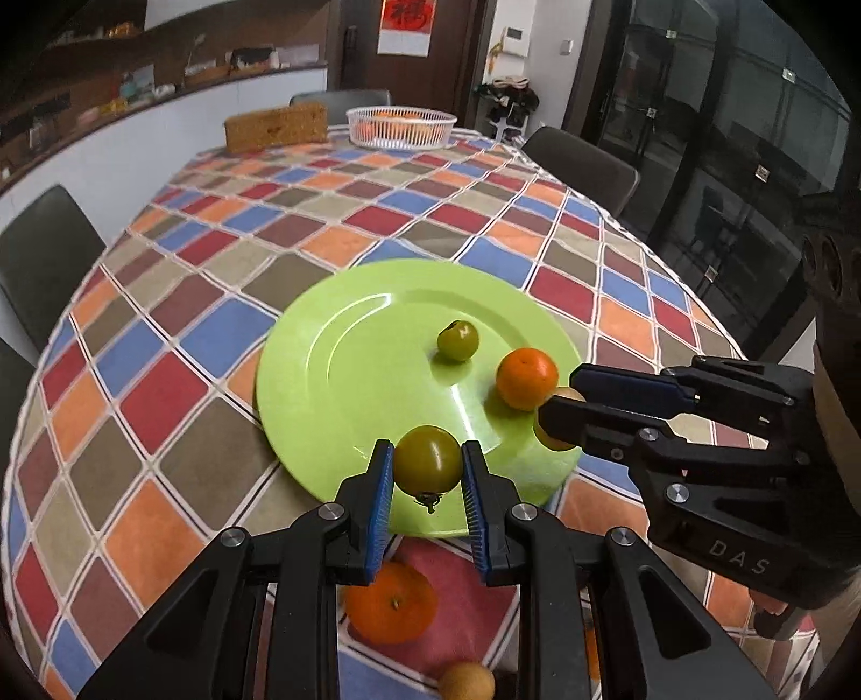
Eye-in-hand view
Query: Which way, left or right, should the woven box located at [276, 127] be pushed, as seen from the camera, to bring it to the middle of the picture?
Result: Right.
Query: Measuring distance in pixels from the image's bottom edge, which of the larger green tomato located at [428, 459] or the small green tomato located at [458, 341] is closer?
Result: The larger green tomato.
